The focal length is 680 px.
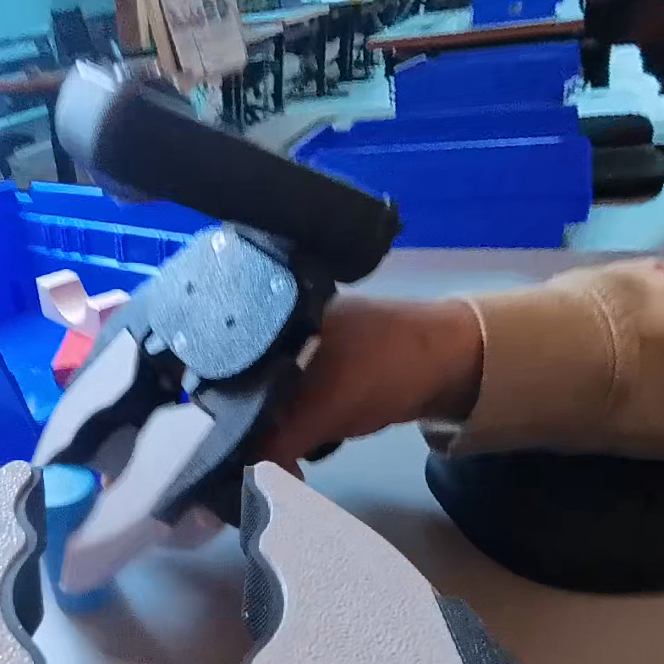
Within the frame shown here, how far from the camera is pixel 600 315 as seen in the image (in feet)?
1.035

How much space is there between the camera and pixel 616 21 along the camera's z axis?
33.04 inches

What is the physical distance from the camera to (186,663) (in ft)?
0.790

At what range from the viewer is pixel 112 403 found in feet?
0.874

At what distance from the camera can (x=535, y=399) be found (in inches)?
12.08

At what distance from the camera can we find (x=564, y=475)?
338mm

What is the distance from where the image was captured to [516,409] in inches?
12.07

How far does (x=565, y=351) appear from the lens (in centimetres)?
30.8

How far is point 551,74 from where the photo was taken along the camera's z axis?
144.5 centimetres
